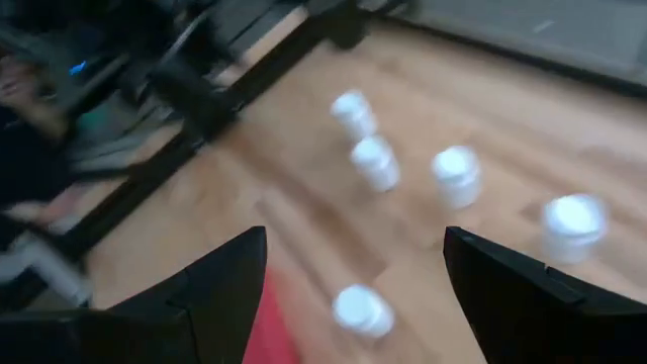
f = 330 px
### What does the white bottle near x=362, y=311 measure across?
4.1 centimeters.

### Give me the range from the camera to the white bottle near x=362, y=311.
30.0 centimeters.

